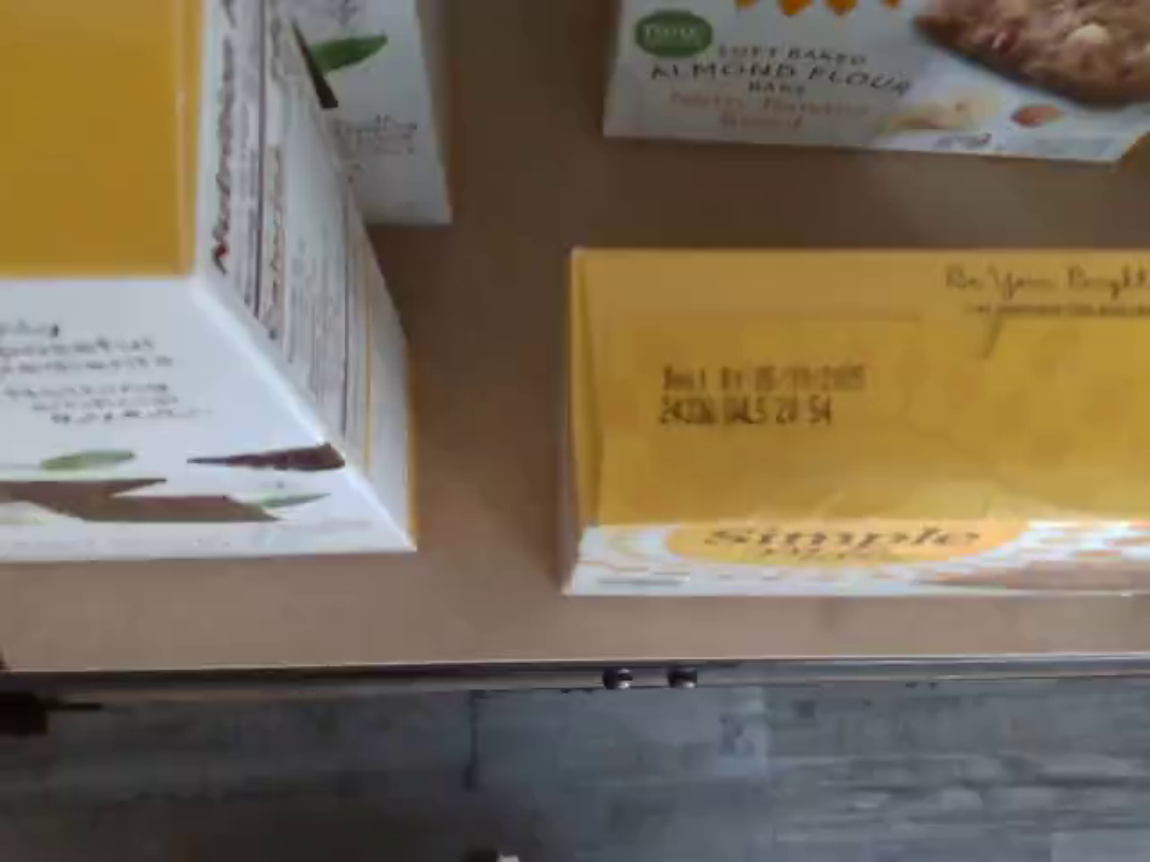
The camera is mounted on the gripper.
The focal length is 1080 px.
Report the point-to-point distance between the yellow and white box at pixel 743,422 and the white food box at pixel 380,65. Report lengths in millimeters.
124 mm
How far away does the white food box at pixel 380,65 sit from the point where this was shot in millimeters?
232 mm
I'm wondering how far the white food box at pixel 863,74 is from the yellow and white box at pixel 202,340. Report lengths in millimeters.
223 mm
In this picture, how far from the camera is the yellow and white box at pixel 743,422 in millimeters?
163 mm
